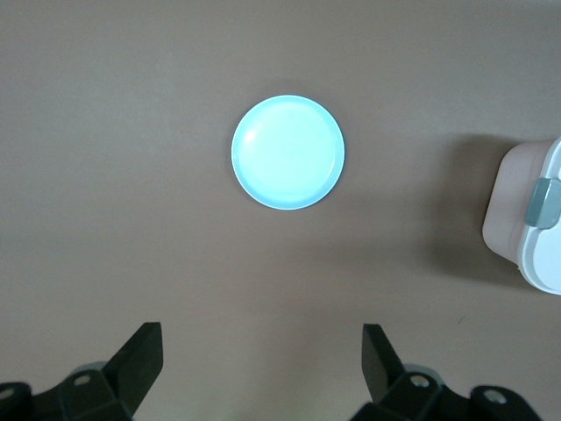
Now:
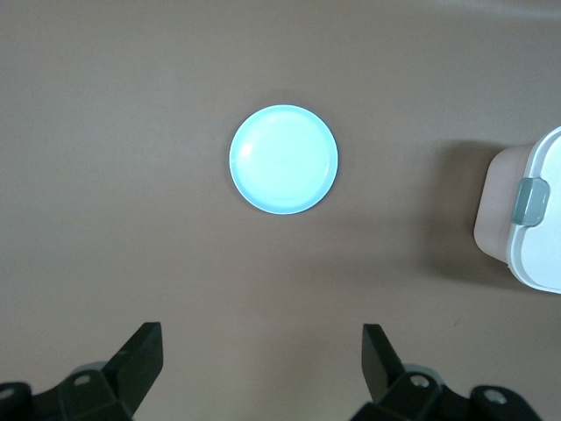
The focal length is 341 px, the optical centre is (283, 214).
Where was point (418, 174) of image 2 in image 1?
[427, 170]
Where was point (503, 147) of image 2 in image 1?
[518, 142]
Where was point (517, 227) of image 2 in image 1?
[530, 229]
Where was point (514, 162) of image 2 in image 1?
[530, 159]
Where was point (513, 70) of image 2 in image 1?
[532, 60]
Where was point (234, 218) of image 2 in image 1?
[236, 213]
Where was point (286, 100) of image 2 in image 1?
[291, 90]
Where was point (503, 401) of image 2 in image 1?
on the gripper
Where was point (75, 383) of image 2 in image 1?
on the gripper
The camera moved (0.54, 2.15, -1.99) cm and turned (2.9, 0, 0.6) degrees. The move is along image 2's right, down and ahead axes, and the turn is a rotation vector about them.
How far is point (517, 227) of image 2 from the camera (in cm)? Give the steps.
In image 1: (530, 229)
Lens distortion: small
Corrected for the turn = (530, 229) rotated by (-2.9, 0, -0.6) degrees = (531, 244)
Parallax in y = 244 - 227 = 17 px
Pixels from centre = 244 - 214 = 30 px
Depth = (focal length * move down - pixels from centre * move ahead) / parallax = (341 * 2.15 - 30 * (-1.99)) / 17 = (733.15 - (-59.7)) / 17 = 792.85 / 17 = 46.6 cm
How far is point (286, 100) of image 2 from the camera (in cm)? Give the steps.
In image 1: (291, 90)
Lens distortion: small
Corrected for the turn = (291, 90) rotated by (-2.9, 0, -0.6) degrees = (290, 109)
Parallax in y = 109 - 100 = 9 px, too small to triangulate
Depth: about 58.9 cm
